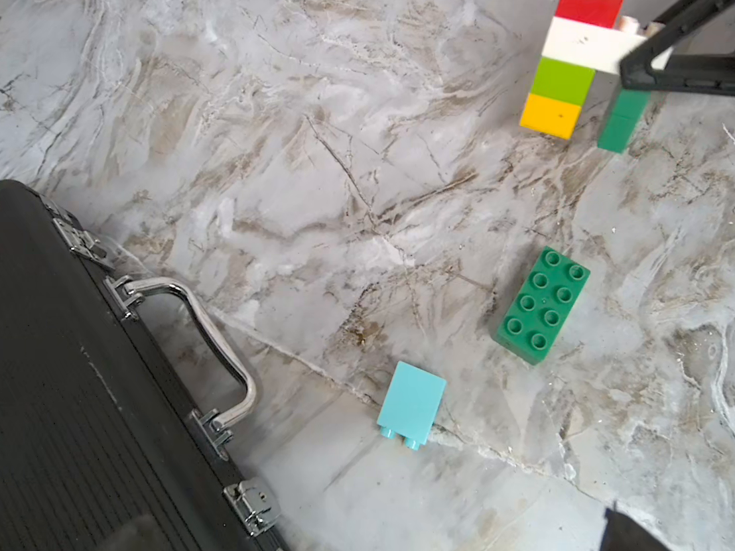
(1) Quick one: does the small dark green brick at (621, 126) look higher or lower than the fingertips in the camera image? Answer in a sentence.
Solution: In the camera image, the small dark green brick at (621, 126) appears higher than the fingertips.
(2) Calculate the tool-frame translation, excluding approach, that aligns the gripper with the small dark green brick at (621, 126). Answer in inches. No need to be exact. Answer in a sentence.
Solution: The sideways and vertical offset from the gripper's axis to the small dark green brick at (621, 126) is 6 in to the right and 2 in up.
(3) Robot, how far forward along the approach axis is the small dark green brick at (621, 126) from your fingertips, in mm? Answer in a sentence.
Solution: Counting only the direction the gripper points, the small dark green brick at (621, 126) is ahead of the jaw tips by 222 mm.
